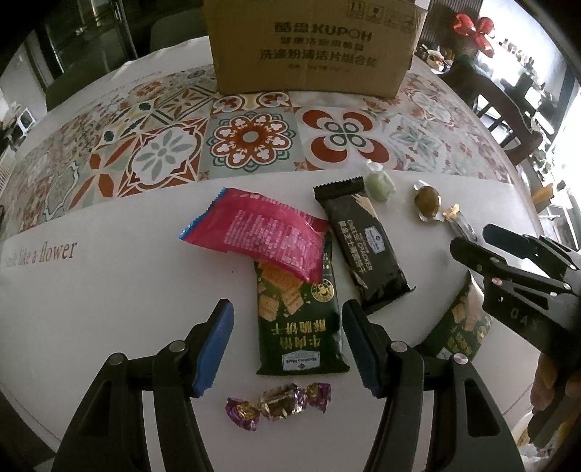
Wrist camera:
Question: To reach the pink wrapper, which way would the brown packet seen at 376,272 need to slide across the image, right or left?
A) right B) left
Answer: B)

Question: in the image, relative to the patterned cloth seen at 168,131, is the brown packet left or right?
A) left B) right
Answer: B)

Question: From the camera's point of view, does the pink wrapper need to move closer or farther to get to the patterned cloth seen at 168,131?
A) closer B) farther
Answer: B)

Question: Along the camera's depth axis, is the brown packet closer or farther than the patterned cloth seen at 168,131?
A) closer B) farther
Answer: A)

